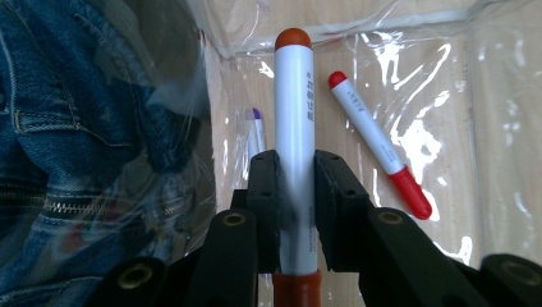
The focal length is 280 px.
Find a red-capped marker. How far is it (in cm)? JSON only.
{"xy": [343, 90], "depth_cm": 21.1}
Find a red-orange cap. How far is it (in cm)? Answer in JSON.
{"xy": [292, 36], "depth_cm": 11.3}
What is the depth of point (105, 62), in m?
0.240
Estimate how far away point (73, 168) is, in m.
0.169
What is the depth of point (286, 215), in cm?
10.1
